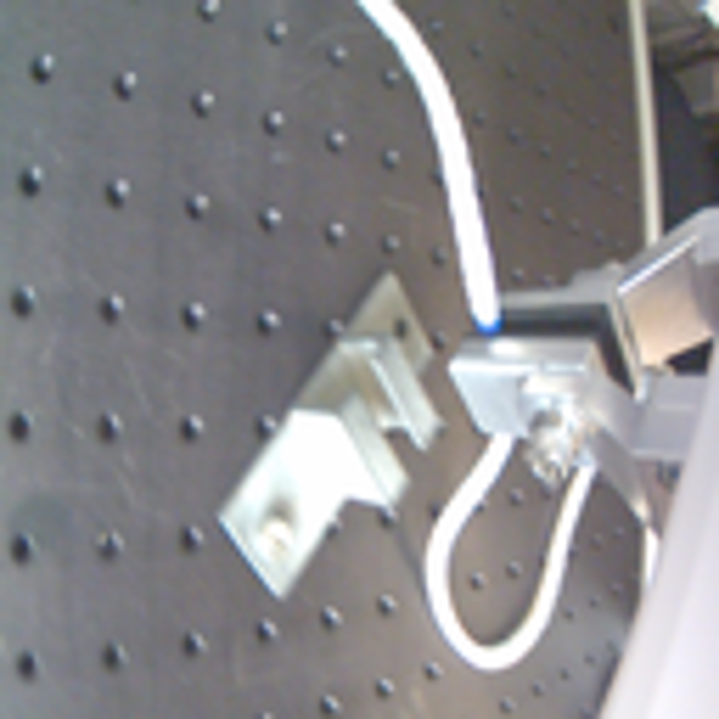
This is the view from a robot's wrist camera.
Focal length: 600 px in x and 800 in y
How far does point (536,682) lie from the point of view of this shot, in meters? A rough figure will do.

Approximately 0.27m

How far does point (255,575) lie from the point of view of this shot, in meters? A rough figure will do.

Approximately 0.18m

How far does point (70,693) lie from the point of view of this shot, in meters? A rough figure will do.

Approximately 0.15m

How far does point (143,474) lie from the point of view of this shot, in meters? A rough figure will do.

Approximately 0.16m

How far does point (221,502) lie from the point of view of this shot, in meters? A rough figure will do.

Approximately 0.18m

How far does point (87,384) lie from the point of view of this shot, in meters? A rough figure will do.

Approximately 0.15m

